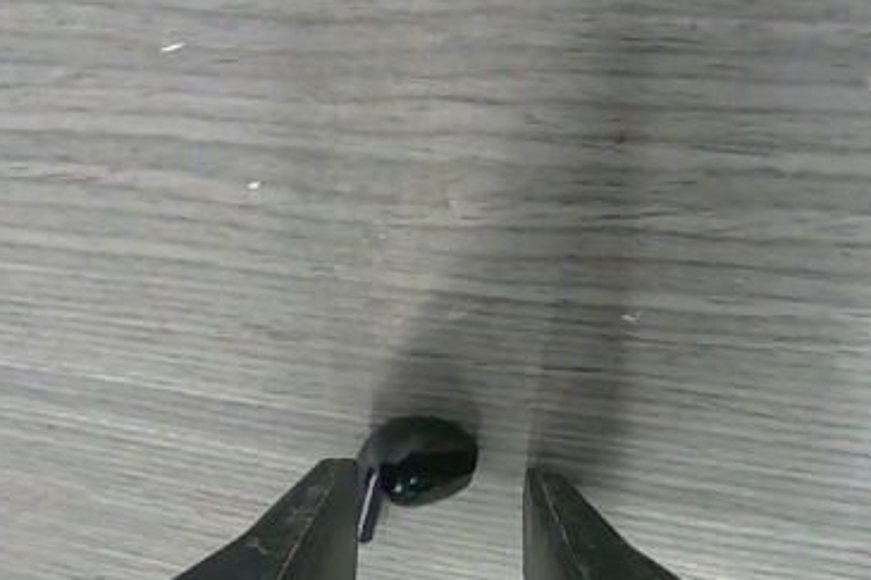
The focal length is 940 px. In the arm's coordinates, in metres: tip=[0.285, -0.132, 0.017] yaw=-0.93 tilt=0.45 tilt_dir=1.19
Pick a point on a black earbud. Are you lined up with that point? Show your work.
Black earbud: at (414, 457)
Where the gripper would land: (435, 482)
Offset right in the picture ≈ -0.003 m
Offset up in the picture ≈ 0.005 m
Picture right, in the arm's axes = (cos(yaw), sin(yaw)) = (cos(-0.93), sin(-0.93)) = (0.598, -0.802)
Picture up, in the arm's axes = (-sin(yaw), cos(yaw)) = (0.802, 0.598)
Move = offset right · picture right + offset up · picture up = -0.003 · (0.598, -0.802) + 0.005 · (0.802, 0.598) = (0.002, 0.005) m
Goal = tip + move = (0.285, -0.132) + (0.002, 0.005) = (0.287, -0.127) m
Distance to move = √(0.002² + 0.005²) = 0.005 m
Lined up (within 0.02 m)? 0.005 < 0.02, so yes
